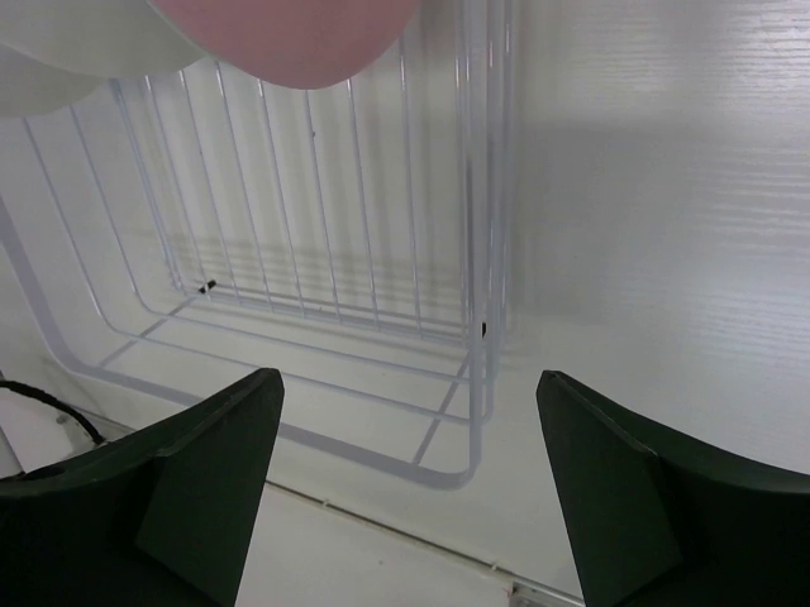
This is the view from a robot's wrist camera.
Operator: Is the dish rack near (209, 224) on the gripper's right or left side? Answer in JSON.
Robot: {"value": "left"}
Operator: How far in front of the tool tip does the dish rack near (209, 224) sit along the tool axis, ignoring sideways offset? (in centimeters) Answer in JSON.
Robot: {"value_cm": 22.0}
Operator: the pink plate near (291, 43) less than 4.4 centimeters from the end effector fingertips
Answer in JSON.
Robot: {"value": false}
